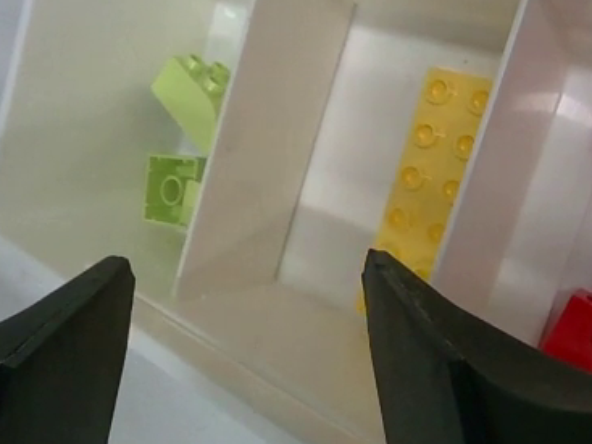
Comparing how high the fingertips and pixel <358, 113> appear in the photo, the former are lower.
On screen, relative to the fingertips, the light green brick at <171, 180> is higher.
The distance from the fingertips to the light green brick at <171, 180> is 0.142 m.
